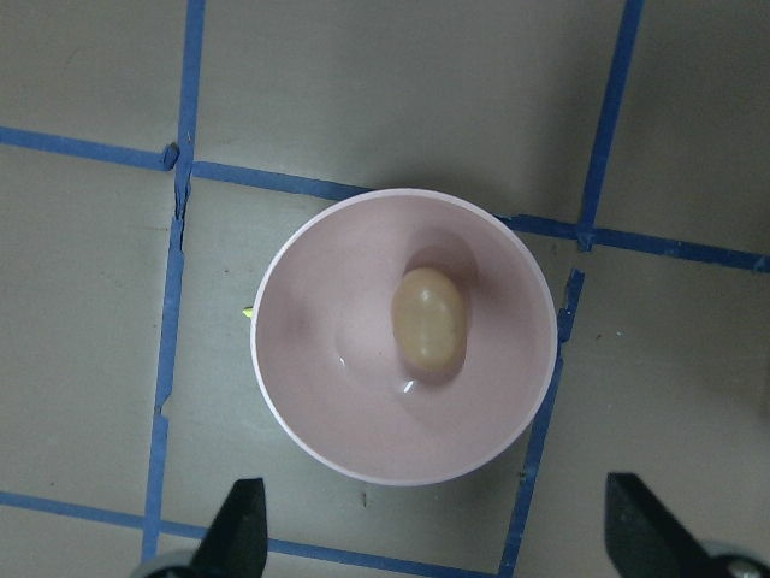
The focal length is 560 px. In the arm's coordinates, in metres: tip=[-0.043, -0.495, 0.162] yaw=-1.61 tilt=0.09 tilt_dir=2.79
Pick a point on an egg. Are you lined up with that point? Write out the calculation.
Egg: pixel (428, 310)
Where the gripper would land: (419, 350)
Error right in the image ≈ 0.004 m
Error up in the image ≈ 0.021 m
Image right, in the arm's axes = (cos(yaw), sin(yaw)) = (cos(-1.61), sin(-1.61)) = (-0.039, -0.999)
Image up, in the arm's axes = (-sin(yaw), cos(yaw)) = (0.999, -0.039)
Move = error right × image right + error up × image up = 0.004 × (-0.039, -0.999) + 0.021 × (0.999, -0.039) = (0.021, -0.005) m
Goal = tip + move = (-0.043, -0.495) + (0.021, -0.005) = (-0.022, -0.500) m
Distance to move = √(0.021² + (-0.005)²) = 0.022 m
Lined up (within 0.02 m)? 0.022 ≥ 0.02, so no
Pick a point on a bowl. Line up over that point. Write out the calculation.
Bowl: pixel (389, 424)
Where the gripper would land: (419, 350)
Error right in the image ≈ -0.017 m
Error up in the image ≈ -0.048 m
Image right, in the arm's axes = (cos(yaw), sin(yaw)) = (cos(-1.61), sin(-1.61)) = (-0.039, -0.999)
Image up, in the arm's axes = (-sin(yaw), cos(yaw)) = (0.999, -0.039)
Move = error right × image right + error up × image up = -0.017 × (-0.039, -0.999) + (-0.048) × (0.999, -0.039) = (-0.047, 0.019) m
Goal = tip + move = (-0.043, -0.495) + (-0.047, 0.019) = (-0.090, -0.476) m
Distance to move = √((-0.047)² + 0.019²) = 0.051 m
Lined up to begin with (within 0.02 m)? 0.051 ≥ 0.02, so no
